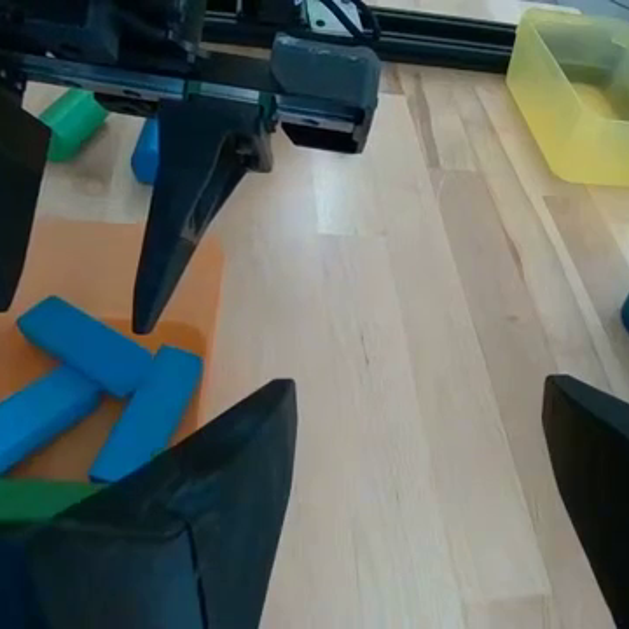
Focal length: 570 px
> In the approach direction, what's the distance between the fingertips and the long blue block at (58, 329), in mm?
168 millimeters or so.
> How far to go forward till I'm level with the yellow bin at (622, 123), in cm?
About 36.2 centimeters, forward only.
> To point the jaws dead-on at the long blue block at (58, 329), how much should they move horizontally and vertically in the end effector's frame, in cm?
Shift 16.2 centimeters left and 5.3 centimeters down.
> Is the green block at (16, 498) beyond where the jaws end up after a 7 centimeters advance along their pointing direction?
Yep
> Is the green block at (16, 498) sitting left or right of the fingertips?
Left!
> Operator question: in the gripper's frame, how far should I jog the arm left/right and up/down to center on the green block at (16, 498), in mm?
Move the gripper 154 millimeters left and 102 millimeters down.
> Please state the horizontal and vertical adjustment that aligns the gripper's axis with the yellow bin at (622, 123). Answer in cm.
To center the yellow bin at (622, 123) on the tool axis, the gripper moves 19.4 centimeters right and 3.9 centimeters up.
